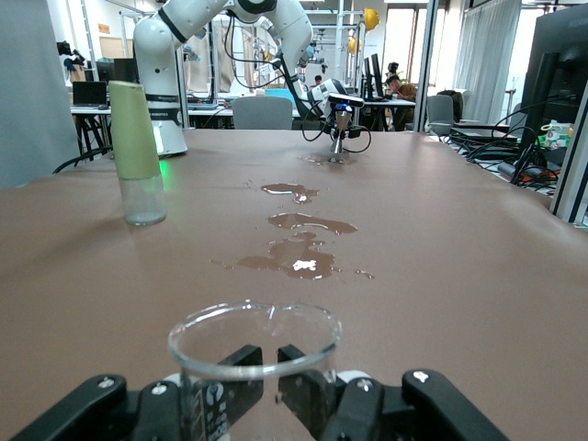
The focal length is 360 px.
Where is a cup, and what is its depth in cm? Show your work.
Location: (258, 376)
Edges: (181, 370), (334, 370)
Span in the image = 334 - 181 = 153 px
Physical span ≈ 4.8 cm
Depth = focal length * physical span / span in the image = 360 * 4.8 / 153 = 11.3 cm
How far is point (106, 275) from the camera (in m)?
0.468
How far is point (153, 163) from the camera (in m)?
0.611
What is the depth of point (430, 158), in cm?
118.0
